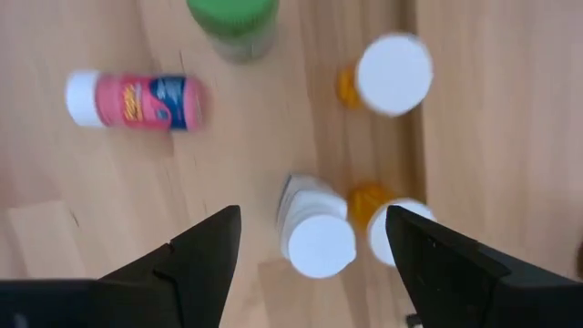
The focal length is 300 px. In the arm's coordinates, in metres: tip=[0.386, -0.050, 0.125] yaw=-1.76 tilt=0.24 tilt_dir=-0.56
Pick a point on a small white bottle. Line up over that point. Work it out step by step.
Small white bottle: pixel (314, 228)
Spot straight below the gripper: (289, 166)
Error right in the image ≈ 0.007 m
Error up in the image ≈ -0.023 m
Image right, in the arm's axes = (cos(yaw), sin(yaw)) = (cos(-1.76), sin(-1.76)) = (-0.188, -0.982)
Image up, in the arm's axes = (-sin(yaw), cos(yaw)) = (0.982, -0.188)
Move = error right * image right + error up * image up = 0.007 * (-0.188, -0.982) + (-0.023) * (0.982, -0.188) = (-0.024, -0.003) m
Target = tip + move = (0.386, -0.050) + (-0.024, -0.003) = (0.362, -0.053) m
Length of the move = sqrt((-0.024)^2 + (-0.003)^2) = 0.024 m
Lined up before moving (within 0.02 m)? 0.024 >= 0.02, so no
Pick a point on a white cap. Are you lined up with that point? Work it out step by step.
White cap: pixel (395, 67)
Spot straight below the gripper: (289, 166)
Error right in the image ≈ 0.055 m
Error up in the image ≈ 0.065 m
Image right, in the arm's axes = (cos(yaw), sin(yaw)) = (cos(-1.76), sin(-1.76)) = (-0.188, -0.982)
Image up, in the arm's axes = (-sin(yaw), cos(yaw)) = (0.982, -0.188)
Move = error right * image right + error up * image up = 0.055 * (-0.188, -0.982) + 0.065 * (0.982, -0.188) = (0.053, -0.066) m
Target = tip + move = (0.386, -0.050) + (0.053, -0.066) = (0.439, -0.116) m
Length of the move = sqrt(0.053^2 + (-0.066)^2) = 0.085 m
Lined up (within 0.02 m)? 0.085 >= 0.02, so no
